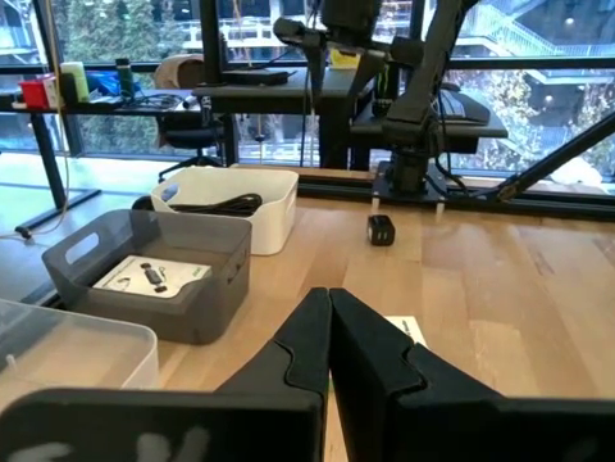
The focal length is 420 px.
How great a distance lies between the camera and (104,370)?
0.374 metres

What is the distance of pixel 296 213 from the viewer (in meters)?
0.704

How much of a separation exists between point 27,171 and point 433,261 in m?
4.206

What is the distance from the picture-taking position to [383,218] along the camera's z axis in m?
0.609

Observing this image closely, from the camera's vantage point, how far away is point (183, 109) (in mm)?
1983

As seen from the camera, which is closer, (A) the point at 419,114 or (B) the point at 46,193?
(A) the point at 419,114

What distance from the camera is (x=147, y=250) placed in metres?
0.540

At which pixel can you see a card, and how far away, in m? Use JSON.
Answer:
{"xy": [158, 277], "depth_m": 0.477}

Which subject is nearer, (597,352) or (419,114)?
(597,352)

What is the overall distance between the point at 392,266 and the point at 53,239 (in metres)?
2.664

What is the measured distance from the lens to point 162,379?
1.199ft

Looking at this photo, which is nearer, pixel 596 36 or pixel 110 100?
pixel 110 100

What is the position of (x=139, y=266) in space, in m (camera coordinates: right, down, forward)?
(-0.211, 0.044, 0.502)

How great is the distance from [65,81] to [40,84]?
0.153 metres

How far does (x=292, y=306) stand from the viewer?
1.538 ft

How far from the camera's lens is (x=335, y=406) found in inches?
13.49

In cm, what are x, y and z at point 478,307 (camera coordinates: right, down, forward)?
(18.8, 8.5, 47.1)

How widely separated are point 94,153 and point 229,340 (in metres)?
4.090
